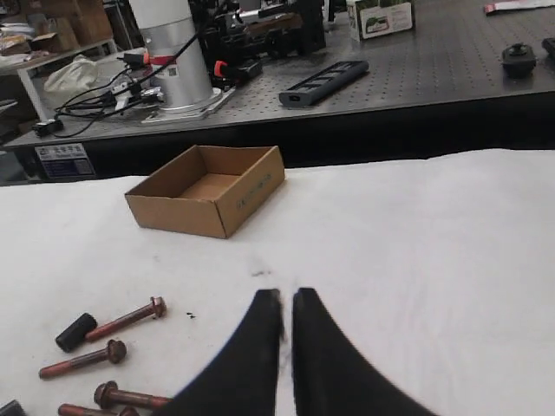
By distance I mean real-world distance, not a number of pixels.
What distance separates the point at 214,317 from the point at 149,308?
2.61 inches

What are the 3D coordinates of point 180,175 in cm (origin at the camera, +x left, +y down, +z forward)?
(14.8, -2.1, 60.1)

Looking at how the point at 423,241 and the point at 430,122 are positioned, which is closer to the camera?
the point at 423,241

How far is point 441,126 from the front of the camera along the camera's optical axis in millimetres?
589

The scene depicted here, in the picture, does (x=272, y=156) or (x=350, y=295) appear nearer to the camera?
(x=350, y=295)

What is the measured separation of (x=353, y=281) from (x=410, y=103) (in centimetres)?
30.8

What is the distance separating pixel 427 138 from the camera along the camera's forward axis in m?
0.602

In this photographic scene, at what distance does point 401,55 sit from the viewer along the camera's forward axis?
813 millimetres

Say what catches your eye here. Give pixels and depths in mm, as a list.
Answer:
- sleeve (76, 331): 392 mm
- bolt (131, 318): 403 mm

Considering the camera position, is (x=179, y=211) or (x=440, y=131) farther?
(x=440, y=131)

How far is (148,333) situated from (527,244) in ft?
1.174

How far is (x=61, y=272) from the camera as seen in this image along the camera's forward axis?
1.655ft

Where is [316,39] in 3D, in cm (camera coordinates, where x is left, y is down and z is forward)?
(-7.5, -35.2, 99.1)

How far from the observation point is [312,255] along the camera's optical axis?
440 mm

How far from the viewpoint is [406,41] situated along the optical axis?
0.899 m

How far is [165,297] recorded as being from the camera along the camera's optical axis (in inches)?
16.86

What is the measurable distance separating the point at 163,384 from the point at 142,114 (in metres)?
0.596

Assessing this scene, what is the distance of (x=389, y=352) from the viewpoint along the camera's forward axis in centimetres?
32.4
